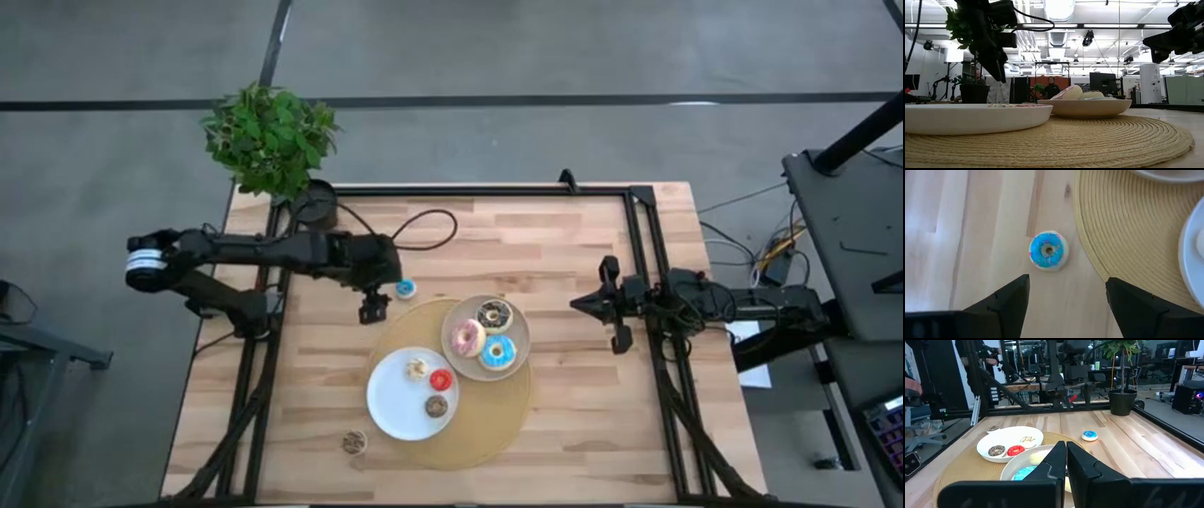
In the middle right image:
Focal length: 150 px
Taken left-right from the claw, the mini blue donut at (1048, 250) is located two centimetres to the left.
Ignoring sideways offset, the mini blue donut at (1048, 250) is ahead of the fingertips along the approach axis by eight centimetres.
